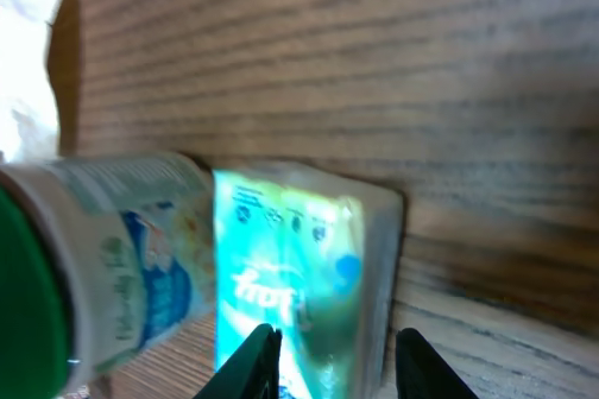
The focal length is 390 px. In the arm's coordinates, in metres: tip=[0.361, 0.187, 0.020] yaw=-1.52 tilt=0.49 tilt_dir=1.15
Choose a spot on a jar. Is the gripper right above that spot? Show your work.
Jar: at (94, 260)
Where the gripper would land: (347, 346)
Offset right in the picture ≈ -0.057 m
Offset up in the picture ≈ 0.021 m
Picture right, in the arm's axes = (cos(yaw), sin(yaw)) = (cos(-1.52), sin(-1.52)) = (0.051, -0.999)
Picture up, in the arm's axes = (-sin(yaw), cos(yaw)) = (0.999, 0.051)
Move = offset right · picture right + offset up · picture up = -0.057 · (0.051, -0.999) + 0.021 · (0.999, 0.051) = (0.018, 0.058) m
New position = tip + move = (0.361, 0.187) + (0.018, 0.058) = (0.379, 0.245) m
Distance to move = √(0.018² + 0.058²) = 0.061 m
Lined up (within 0.02 m)? 0.061 ≥ 0.02, so no
